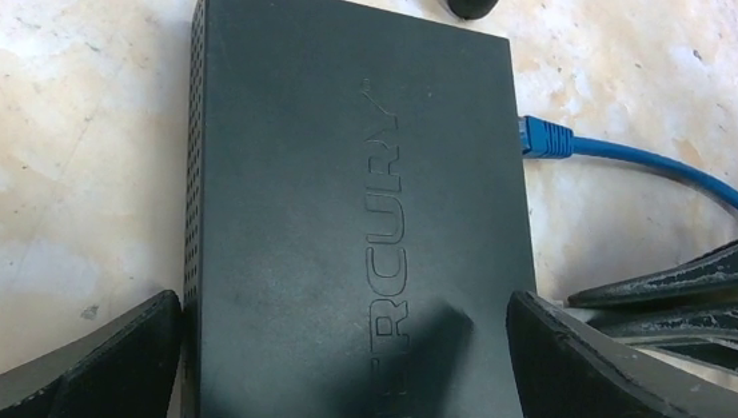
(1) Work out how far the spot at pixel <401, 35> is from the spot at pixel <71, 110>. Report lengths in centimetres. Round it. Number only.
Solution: 10
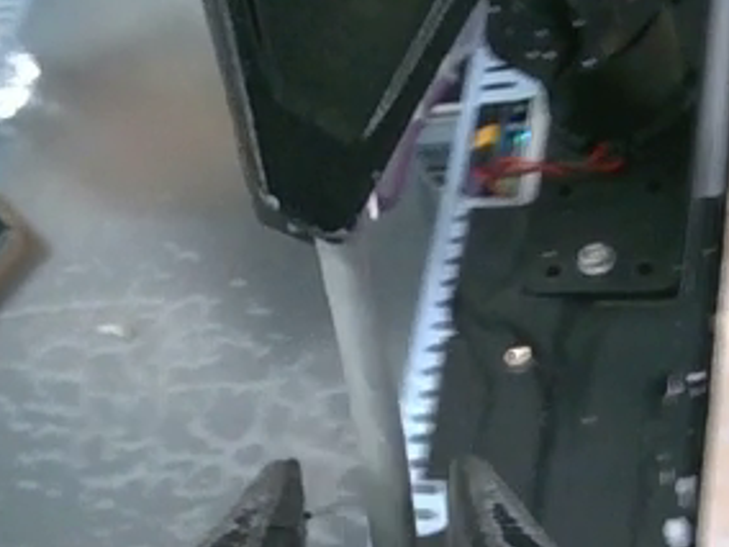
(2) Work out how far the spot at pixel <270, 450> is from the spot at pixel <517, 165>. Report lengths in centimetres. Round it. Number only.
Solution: 17
